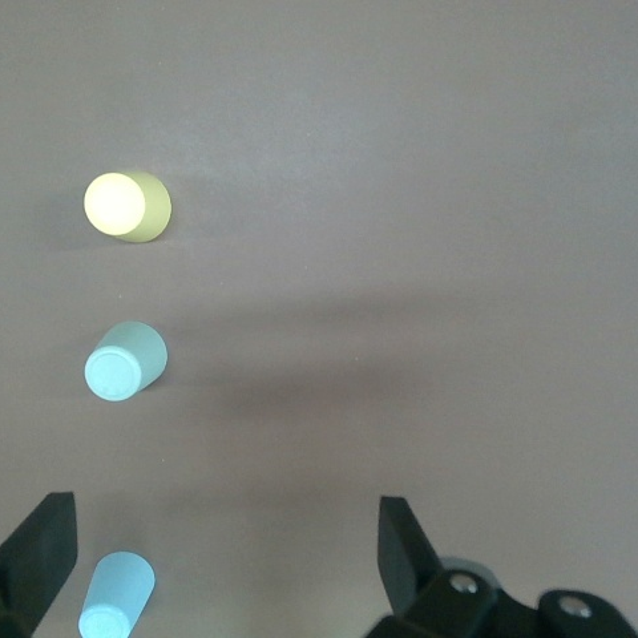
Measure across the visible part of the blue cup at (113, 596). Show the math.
Real size ~ 6.4 cm
Edge pixels: (89, 588), (142, 607)
Apparent size = sqrt((142 - 89)**2 + (607 - 588)**2) = 56 px
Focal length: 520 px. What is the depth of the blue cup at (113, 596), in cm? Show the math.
Depth = focal length * real size / apparent size = 520 * 6.4 / 56 = 59.4 cm
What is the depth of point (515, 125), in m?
0.538
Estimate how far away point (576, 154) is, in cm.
54.3
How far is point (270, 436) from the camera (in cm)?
60.3
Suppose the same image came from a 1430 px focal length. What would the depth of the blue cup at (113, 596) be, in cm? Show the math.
Depth = focal length * real size / apparent size = 1430 * 6.4 / 56 = 163.4 cm
